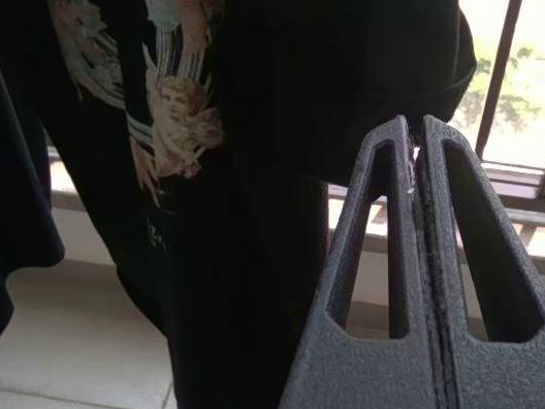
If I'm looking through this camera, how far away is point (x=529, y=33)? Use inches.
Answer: 38
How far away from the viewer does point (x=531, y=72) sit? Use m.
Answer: 1.01
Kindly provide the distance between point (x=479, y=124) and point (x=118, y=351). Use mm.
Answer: 771
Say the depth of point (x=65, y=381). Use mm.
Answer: 1274
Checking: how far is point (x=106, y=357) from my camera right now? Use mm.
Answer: 1298
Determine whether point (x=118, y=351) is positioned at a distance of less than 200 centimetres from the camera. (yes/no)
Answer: yes
